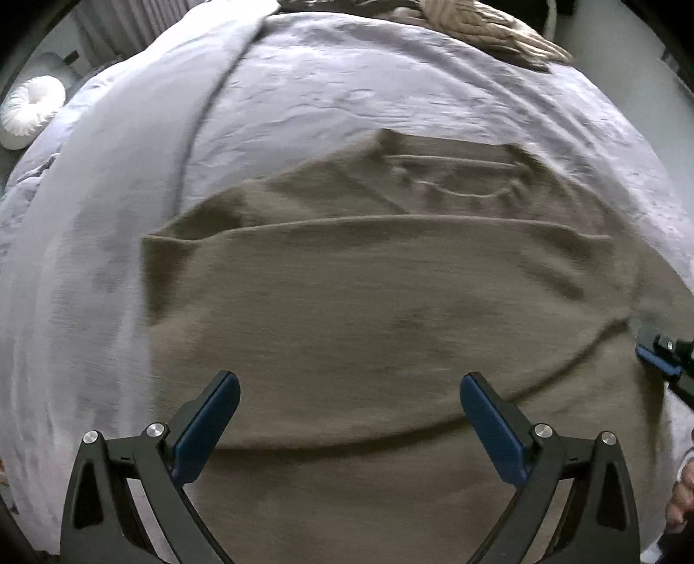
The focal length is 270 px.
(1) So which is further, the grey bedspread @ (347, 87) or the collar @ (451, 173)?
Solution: the grey bedspread
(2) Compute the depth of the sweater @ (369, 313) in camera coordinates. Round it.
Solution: 6in
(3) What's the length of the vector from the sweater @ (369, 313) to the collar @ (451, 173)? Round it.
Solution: 5in
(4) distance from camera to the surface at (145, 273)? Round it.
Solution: 6in
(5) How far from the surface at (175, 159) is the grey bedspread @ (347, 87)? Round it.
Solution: 7in
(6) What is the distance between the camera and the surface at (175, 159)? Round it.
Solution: 8in
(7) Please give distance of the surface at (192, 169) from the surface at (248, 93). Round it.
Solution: 5in
